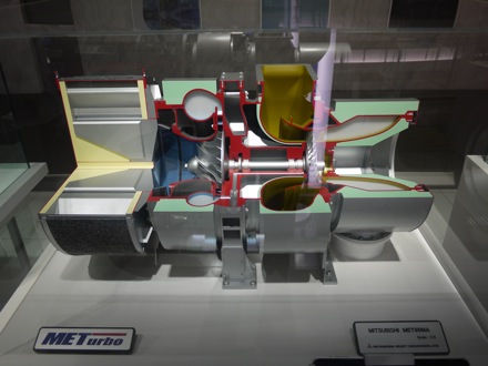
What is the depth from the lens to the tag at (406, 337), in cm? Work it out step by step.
Edges: (354, 338), (446, 337)
Actual span across the line of sight ≈ 14.8 cm
Apparent span = sqrt((446 - 354)^2 + (338 - 337)^2) = 92 px
Focal length ≈ 390 px
Distance = focal length * actual span / apparent span = 390 * 14.8 / 92 = 62.7 cm
